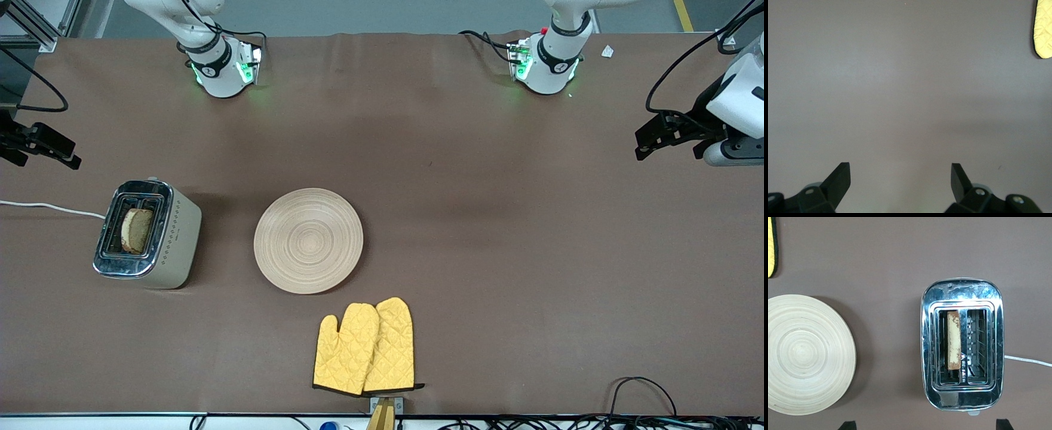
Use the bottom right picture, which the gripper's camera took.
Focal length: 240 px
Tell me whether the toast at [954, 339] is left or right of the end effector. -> right
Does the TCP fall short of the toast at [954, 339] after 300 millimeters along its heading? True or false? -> false
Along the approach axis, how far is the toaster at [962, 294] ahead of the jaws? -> 27.6 centimeters
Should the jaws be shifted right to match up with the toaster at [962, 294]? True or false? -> true
